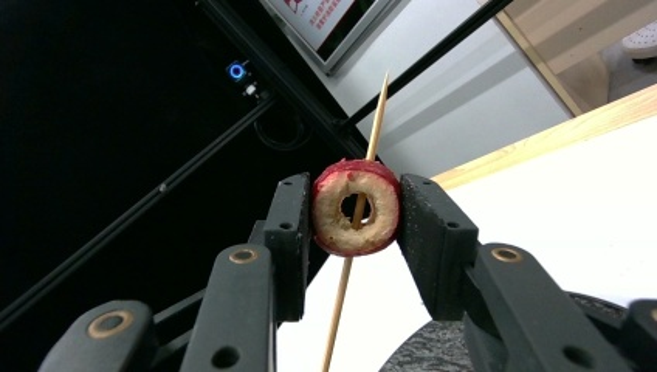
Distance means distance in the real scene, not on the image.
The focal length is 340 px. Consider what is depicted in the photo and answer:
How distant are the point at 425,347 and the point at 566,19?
4.572 ft

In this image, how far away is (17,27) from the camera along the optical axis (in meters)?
1.125

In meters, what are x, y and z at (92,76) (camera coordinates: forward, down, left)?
(1.215, -0.396, 0.857)

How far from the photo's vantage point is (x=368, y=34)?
153.3 centimetres

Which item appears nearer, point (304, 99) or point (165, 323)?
point (165, 323)

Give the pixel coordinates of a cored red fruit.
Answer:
(357, 210)

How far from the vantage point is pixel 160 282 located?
46.57 inches

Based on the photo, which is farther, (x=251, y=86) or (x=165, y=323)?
(x=251, y=86)

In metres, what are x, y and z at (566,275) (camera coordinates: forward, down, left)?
(0.227, 0.061, -0.162)

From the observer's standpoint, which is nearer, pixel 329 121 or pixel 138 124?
pixel 138 124

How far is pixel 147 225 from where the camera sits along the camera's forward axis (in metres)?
1.190

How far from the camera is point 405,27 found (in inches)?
56.17

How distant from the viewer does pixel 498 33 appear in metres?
1.277

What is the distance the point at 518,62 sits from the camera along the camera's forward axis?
4.255 ft

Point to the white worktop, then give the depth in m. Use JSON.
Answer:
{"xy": [575, 210], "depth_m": 0.265}

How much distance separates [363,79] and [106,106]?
3.645ft

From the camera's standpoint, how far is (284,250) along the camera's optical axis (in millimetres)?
75

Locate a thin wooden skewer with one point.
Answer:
(377, 118)

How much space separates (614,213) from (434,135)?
1493 millimetres

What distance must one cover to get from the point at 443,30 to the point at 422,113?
1.308 feet
